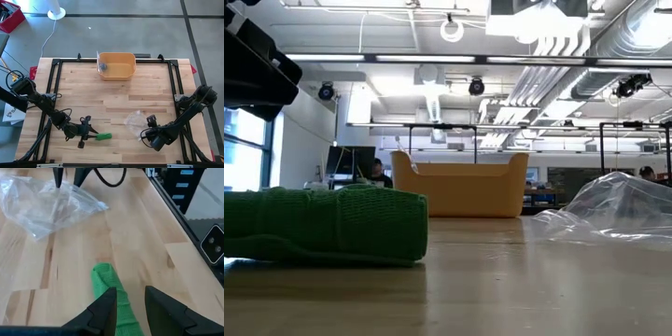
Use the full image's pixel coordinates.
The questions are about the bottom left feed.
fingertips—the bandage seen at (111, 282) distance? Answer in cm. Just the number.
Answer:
7.7
